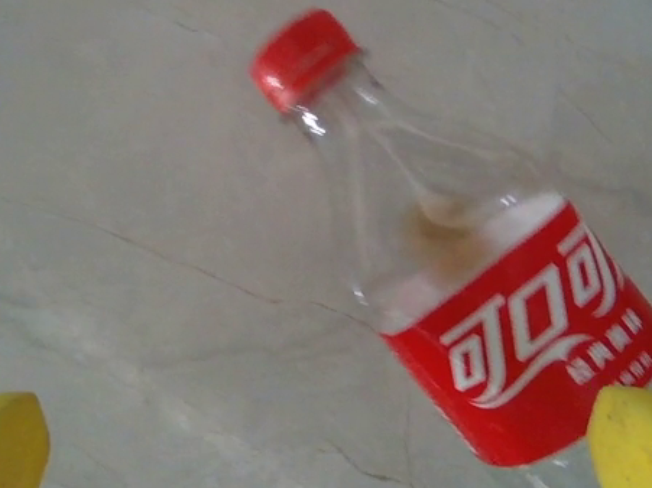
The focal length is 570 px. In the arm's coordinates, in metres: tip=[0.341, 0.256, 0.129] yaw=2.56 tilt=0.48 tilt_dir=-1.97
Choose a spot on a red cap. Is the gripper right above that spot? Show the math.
Red cap: at (311, 45)
Spot straight below the gripper: (344, 310)
Offset right in the picture ≈ -0.005 m
Offset up in the picture ≈ 0.079 m
Picture right, in the arm's axes = (cos(yaw), sin(yaw)) = (cos(2.56), sin(2.56)) = (-0.836, 0.549)
Picture up, in the arm's axes = (-sin(yaw), cos(yaw)) = (-0.549, -0.836)
Move = offset right × picture right + offset up × picture up = -0.005 × (-0.836, 0.549) + 0.079 × (-0.549, -0.836) = (-0.039, -0.069) m
Goal = tip + move = (0.341, 0.256) + (-0.039, -0.069) = (0.302, 0.187) m
Distance to move = √((-0.039)² + (-0.069)²) = 0.079 m
Lined up (within 0.02 m)? 0.079 ≥ 0.02, so no
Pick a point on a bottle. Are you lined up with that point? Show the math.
Bottle: at (508, 312)
Spot straight below the gripper: (344, 310)
Offset right in the picture ≈ 0.042 m
Offset up in the picture ≈ 0.009 m
Picture right, in the arm's axes = (cos(yaw), sin(yaw)) = (cos(2.56), sin(2.56)) = (-0.836, 0.549)
Picture up, in the arm's axes = (-sin(yaw), cos(yaw)) = (-0.549, -0.836)
Move = offset right × picture right + offset up × picture up = 0.042 × (-0.836, 0.549) + 0.009 × (-0.549, -0.836) = (-0.040, 0.016) m
Goal = tip + move = (0.341, 0.256) + (-0.040, 0.016) = (0.301, 0.272) m
Distance to move = √((-0.040)² + 0.016²) = 0.043 m
Lined up (within 0.02 m)? 0.043 ≥ 0.02, so no
